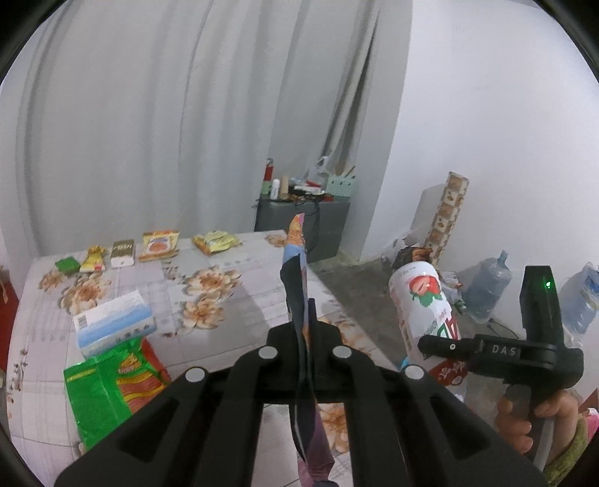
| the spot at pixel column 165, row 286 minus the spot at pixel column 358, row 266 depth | -1170 millimetres. |
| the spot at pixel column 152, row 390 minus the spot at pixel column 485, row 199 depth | -1020 millimetres. |
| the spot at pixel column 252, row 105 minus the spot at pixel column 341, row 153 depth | -574 millimetres. |
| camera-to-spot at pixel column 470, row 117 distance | 1144 millimetres. |
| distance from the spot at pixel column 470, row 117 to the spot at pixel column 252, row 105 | 1546 millimetres. |
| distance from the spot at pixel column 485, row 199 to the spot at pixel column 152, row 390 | 1870 millimetres. |
